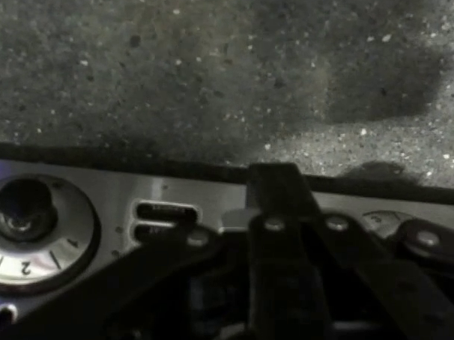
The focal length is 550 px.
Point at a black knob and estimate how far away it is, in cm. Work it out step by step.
Location: (24, 228)
Edge pixels: (25, 177), (25, 242)
Size in the image = 242 - 177 = 65 px
Actual size ≈ 2.2 cm
Distance = focal length · actual size / size in the image = 550 · 2.2 / 65 = 18.6 cm
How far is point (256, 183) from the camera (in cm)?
15.4
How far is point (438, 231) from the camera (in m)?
0.120
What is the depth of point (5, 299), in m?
0.179
